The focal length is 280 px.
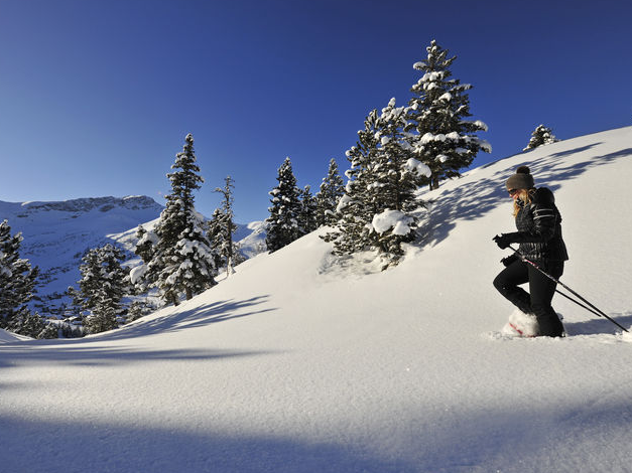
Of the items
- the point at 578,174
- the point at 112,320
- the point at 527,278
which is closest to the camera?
the point at 527,278

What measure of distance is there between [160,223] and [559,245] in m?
21.7

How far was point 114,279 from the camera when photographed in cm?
3182

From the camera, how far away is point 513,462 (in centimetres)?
125

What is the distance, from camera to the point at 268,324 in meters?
5.25

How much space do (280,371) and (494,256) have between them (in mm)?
5883

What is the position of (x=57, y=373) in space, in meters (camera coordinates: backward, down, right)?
(-2.85, 1.41, -2.64)

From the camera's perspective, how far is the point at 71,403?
2081 mm

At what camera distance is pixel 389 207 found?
9176mm

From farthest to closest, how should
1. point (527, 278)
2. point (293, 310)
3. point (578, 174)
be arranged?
point (578, 174) → point (293, 310) → point (527, 278)

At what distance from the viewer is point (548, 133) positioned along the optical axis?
116 feet

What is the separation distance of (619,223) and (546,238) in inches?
203

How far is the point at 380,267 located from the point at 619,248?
198 inches

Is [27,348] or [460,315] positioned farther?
[27,348]

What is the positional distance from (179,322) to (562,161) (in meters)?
14.7

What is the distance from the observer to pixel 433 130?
18130mm

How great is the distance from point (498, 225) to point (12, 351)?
34.4 ft

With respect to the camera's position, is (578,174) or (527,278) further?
(578,174)

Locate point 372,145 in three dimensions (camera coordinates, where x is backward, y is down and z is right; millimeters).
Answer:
(-9597, -3162, 1963)

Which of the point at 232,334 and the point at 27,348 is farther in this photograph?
the point at 27,348

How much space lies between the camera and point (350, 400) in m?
1.96

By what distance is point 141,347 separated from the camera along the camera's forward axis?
175 inches

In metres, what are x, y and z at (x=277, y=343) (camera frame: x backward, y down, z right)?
(-3.82, 1.47, -0.52)
